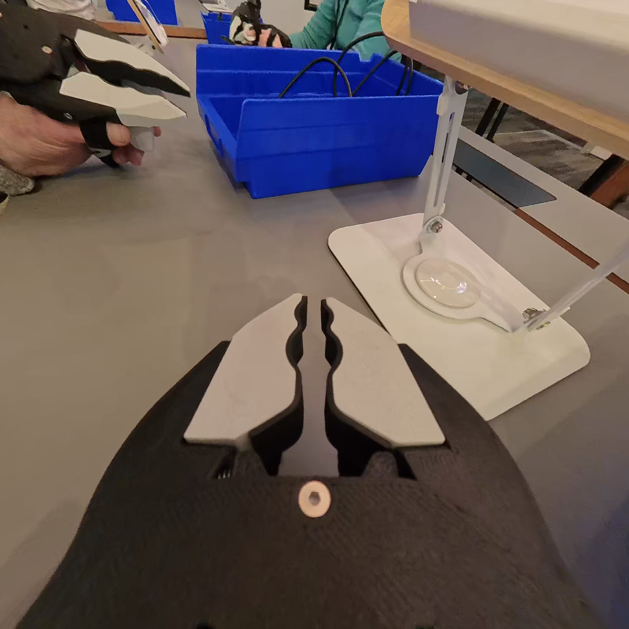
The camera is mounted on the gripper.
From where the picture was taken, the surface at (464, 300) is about 240 mm away.
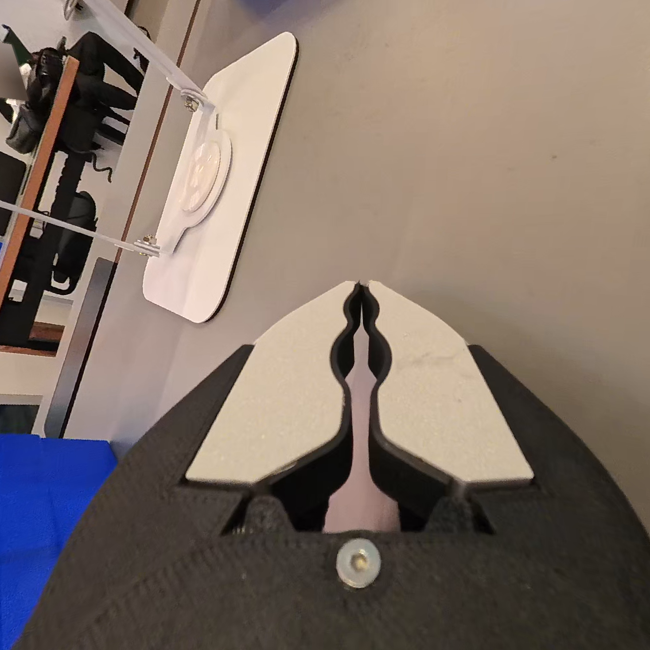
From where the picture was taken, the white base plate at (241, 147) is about 279 mm away.
